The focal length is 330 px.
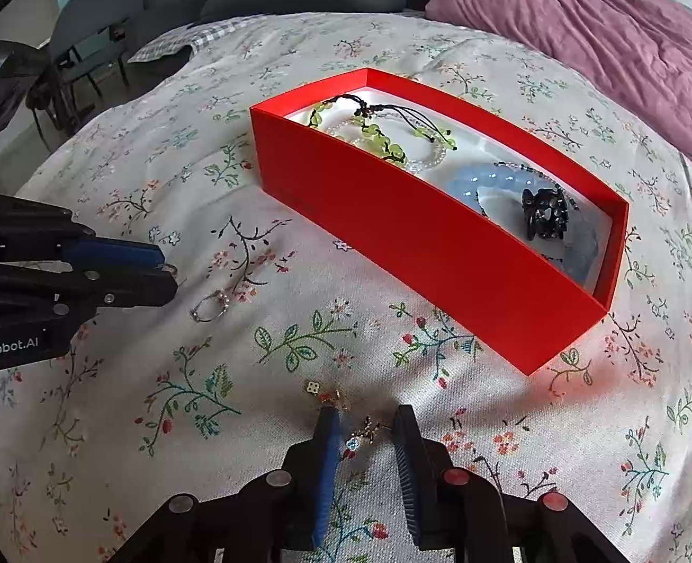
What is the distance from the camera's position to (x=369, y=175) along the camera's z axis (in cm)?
12.2

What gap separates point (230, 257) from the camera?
0.158 metres

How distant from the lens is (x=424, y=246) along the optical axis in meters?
0.124

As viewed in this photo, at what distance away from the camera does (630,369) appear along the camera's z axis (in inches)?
4.62

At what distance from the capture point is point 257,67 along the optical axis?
1.210ft

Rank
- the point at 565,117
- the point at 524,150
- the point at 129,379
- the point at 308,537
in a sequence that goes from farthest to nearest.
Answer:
the point at 565,117 → the point at 524,150 → the point at 129,379 → the point at 308,537

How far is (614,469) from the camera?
89mm

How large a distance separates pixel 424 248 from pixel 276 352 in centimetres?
7.3

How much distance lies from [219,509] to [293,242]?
4.90 inches

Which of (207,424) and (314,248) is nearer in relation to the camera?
(207,424)

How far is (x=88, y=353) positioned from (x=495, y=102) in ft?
1.196

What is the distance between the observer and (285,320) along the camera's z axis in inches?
5.42

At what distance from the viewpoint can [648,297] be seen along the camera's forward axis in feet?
0.478

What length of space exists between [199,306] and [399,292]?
9.3 centimetres

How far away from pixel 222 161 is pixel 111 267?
11.0cm

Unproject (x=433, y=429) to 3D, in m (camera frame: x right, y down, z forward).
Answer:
(0.032, 0.054, 0.108)

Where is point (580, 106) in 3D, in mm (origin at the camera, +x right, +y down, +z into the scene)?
(243, -204, 249)

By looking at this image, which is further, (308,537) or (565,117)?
(565,117)

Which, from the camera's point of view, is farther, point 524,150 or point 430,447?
point 524,150

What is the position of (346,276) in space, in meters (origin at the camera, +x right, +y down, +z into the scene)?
(0.000, -0.002, 0.149)

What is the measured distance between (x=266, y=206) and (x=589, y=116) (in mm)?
334

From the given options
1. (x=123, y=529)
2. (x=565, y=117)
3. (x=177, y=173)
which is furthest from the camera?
(x=565, y=117)

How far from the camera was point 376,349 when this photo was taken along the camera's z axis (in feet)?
0.422
